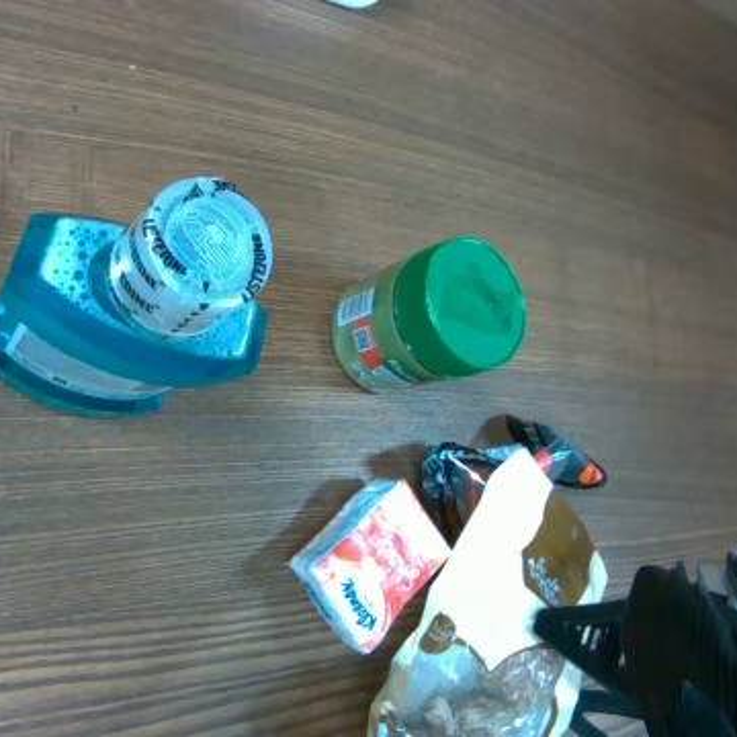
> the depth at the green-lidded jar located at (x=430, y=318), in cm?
Roughly 30.2 cm from the viewpoint.
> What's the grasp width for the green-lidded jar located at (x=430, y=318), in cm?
About 6.0 cm across.
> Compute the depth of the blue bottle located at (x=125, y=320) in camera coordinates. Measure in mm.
The blue bottle located at (x=125, y=320) sits about 171 mm away.
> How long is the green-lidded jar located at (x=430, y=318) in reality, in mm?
It measures roughly 100 mm.
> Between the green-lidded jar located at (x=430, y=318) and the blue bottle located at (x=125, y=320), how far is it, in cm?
That's roughly 16.8 cm.
